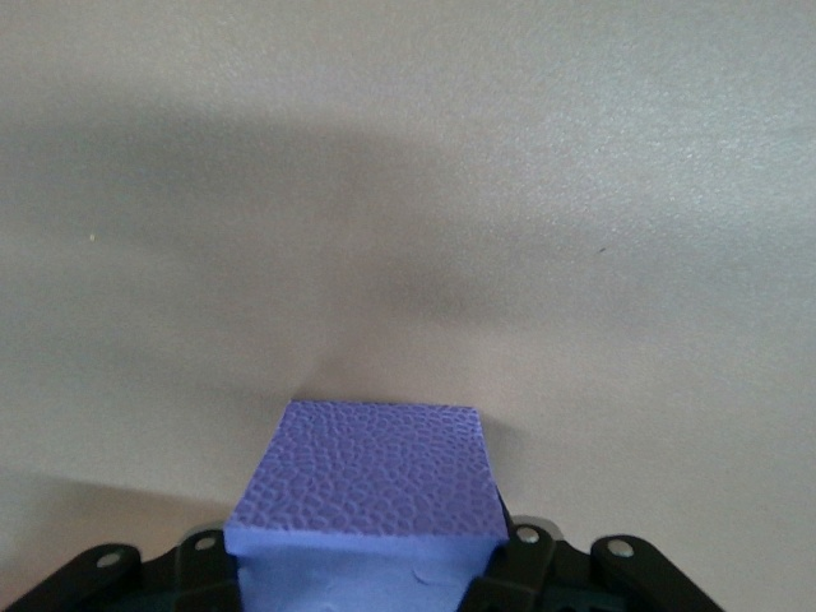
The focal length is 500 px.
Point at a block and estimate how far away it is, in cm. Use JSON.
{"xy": [370, 506], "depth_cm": 10.7}
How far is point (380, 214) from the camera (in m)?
0.14
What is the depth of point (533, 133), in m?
0.13
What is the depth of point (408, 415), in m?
0.15
